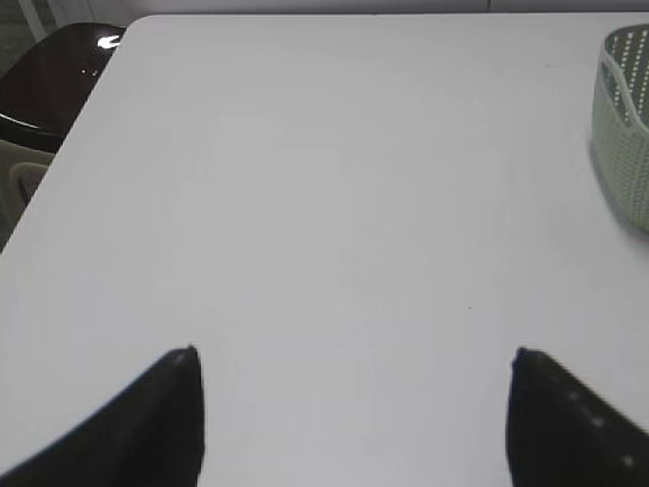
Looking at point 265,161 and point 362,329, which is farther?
point 265,161

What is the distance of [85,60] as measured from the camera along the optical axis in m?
0.91

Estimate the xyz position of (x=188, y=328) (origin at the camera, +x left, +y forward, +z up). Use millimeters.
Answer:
(84, 401, -52)

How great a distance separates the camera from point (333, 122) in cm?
53.5

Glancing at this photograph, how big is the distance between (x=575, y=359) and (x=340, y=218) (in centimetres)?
18.2

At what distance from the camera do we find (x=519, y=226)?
0.46 metres

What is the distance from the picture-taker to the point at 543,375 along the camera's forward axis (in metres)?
0.10

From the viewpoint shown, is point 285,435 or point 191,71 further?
point 191,71

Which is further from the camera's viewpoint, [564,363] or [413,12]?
[413,12]

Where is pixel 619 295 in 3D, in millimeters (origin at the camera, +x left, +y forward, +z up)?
(-192, 414, -34)

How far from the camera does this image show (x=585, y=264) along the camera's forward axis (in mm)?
432

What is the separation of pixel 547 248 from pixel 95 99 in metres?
0.39

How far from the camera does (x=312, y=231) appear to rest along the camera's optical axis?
45.4cm

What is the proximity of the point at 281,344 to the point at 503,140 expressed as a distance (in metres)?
0.26

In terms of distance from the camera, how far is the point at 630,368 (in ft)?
1.24

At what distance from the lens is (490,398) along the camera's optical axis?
367 mm

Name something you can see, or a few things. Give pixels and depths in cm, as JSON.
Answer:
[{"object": "dark bin", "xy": [33, 106], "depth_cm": 84.7}]

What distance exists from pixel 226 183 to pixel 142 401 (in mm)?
399
